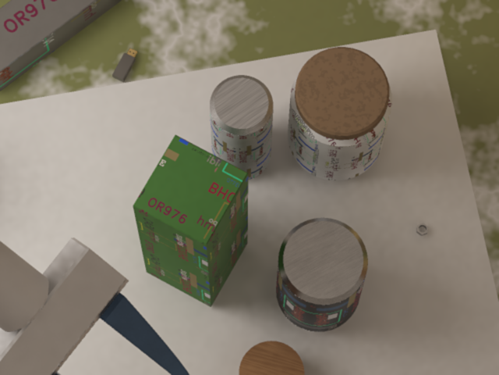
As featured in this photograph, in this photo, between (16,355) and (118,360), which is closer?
(16,355)

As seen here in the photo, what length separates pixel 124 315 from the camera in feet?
4.019

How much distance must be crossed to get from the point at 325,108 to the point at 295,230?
10.6 centimetres

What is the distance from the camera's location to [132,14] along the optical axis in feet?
5.426

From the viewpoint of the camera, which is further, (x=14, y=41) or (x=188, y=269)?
(x=14, y=41)

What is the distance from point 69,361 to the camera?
1557 mm

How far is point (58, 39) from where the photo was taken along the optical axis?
1.627 m

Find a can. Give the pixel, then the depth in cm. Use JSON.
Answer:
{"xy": [320, 274], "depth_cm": 146.7}

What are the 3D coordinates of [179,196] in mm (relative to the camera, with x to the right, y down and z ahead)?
(-54, 7, 1385)

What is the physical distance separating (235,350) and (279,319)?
4.7cm

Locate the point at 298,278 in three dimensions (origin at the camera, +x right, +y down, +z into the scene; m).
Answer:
(0.040, 0.074, 1.466)

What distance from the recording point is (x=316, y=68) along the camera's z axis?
1.508 meters

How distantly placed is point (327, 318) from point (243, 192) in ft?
0.519

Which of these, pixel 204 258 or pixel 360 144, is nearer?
pixel 204 258

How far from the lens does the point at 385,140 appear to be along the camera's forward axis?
1618mm

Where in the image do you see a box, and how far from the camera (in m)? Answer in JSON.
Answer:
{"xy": [192, 219], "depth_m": 1.380}

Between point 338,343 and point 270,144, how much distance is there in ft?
0.602

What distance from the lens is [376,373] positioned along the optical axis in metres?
1.555

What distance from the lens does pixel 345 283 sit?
146.5 centimetres
